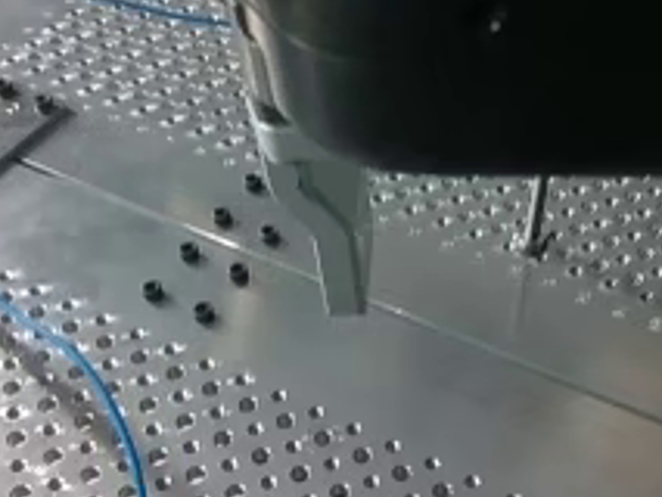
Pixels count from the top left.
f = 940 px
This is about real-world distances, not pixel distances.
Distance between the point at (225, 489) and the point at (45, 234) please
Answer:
I'd say 18.7 cm.
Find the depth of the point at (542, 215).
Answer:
It's about 49.8 cm away.
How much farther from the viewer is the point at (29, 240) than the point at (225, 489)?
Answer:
10.5 cm behind.
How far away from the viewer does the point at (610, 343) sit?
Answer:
Somewhere near 46.6 cm.
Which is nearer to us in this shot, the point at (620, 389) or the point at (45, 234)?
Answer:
The point at (620, 389), I think.
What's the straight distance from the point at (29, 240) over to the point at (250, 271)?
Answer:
They're about 11.9 cm apart.
